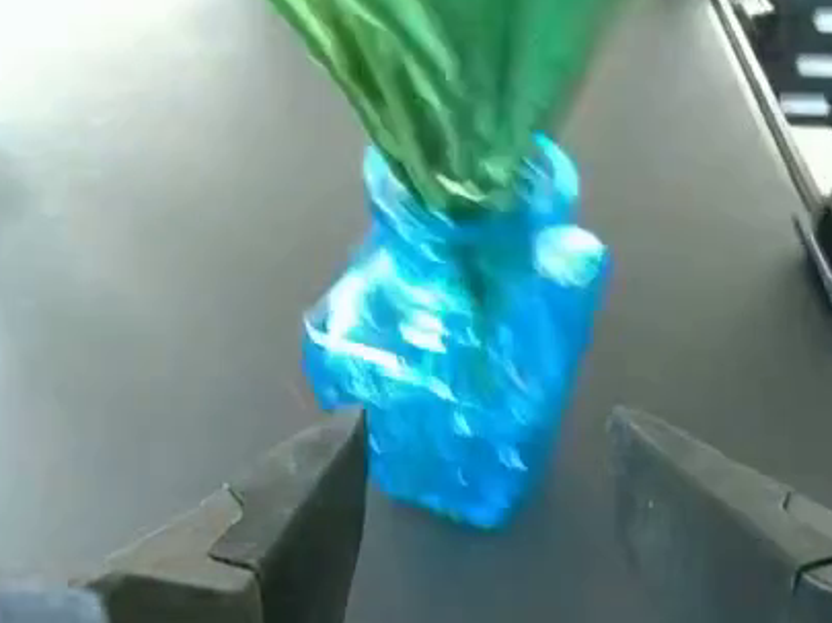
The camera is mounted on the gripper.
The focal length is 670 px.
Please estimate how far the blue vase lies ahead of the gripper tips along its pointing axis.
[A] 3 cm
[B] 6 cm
B
